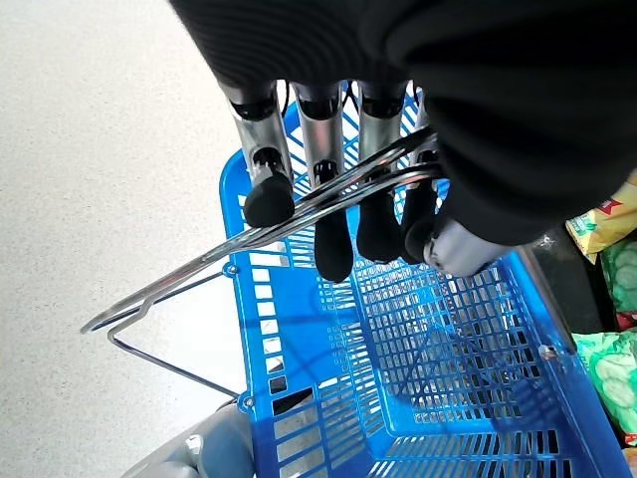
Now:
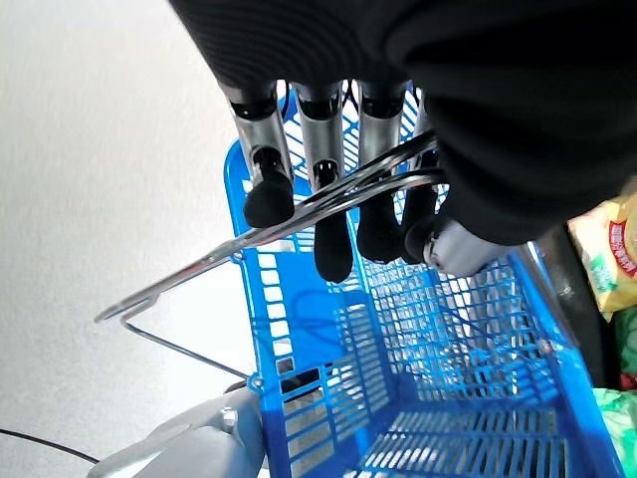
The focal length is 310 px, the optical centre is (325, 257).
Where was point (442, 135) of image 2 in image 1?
on the gripper
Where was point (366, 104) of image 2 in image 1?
on the gripper
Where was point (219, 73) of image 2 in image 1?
on the gripper
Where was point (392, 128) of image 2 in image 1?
on the gripper
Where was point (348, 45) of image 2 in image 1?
on the gripper
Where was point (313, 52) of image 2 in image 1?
on the gripper
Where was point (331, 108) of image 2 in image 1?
on the gripper
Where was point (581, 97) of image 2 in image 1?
on the gripper
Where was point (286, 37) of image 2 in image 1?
on the gripper
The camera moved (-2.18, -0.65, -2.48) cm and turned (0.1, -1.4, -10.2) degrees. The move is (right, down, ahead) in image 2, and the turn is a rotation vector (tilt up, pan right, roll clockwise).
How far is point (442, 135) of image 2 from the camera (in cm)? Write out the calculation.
In image 1: it moves with the camera, so can't triangulate
Estimated depth ~ 6.1 cm
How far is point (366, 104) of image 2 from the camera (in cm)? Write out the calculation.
In image 1: it moves with the camera, so can't triangulate
Estimated depth ~ 11.8 cm
